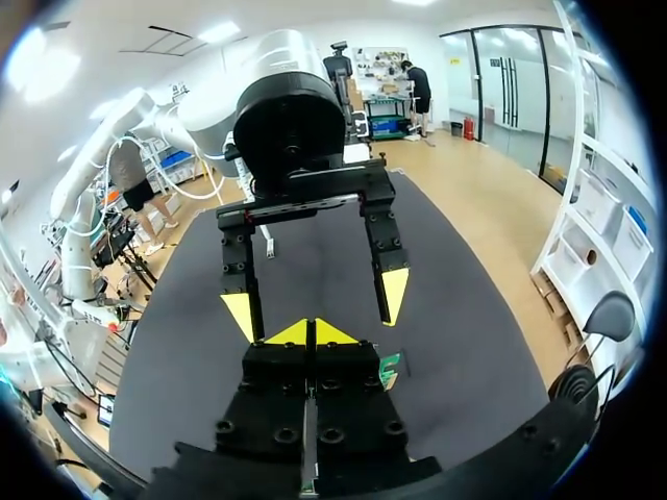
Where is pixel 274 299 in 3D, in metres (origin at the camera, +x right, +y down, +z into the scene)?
(-0.073, 0.090, 0.341)

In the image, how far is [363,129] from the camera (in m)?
2.926

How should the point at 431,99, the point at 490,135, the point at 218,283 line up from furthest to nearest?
the point at 431,99 → the point at 490,135 → the point at 218,283

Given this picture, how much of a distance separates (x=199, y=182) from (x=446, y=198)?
3947mm

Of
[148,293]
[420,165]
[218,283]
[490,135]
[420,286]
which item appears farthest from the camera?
[490,135]

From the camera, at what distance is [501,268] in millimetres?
1073

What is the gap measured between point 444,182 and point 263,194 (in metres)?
2.346

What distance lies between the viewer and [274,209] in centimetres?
16.4

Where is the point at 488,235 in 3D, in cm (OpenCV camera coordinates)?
(127.5, -5.6, 131.2)

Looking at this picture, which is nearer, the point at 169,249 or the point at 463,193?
the point at 463,193

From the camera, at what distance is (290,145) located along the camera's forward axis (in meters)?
0.120

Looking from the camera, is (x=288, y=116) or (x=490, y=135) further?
(x=490, y=135)

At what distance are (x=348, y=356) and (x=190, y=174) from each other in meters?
4.684

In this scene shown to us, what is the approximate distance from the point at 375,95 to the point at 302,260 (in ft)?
13.254

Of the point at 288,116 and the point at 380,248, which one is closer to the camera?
the point at 288,116

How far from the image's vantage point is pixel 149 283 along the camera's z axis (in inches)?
57.30

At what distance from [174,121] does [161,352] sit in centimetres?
43.4

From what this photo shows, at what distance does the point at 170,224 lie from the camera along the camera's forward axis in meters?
2.422

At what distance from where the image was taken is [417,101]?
2.983 m

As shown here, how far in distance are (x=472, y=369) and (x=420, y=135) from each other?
4.013 metres

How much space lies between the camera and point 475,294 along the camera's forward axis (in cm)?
26.4

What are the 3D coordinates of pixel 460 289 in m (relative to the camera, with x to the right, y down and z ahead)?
(0.212, 0.070, 0.280)

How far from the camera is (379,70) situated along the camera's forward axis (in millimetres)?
2923
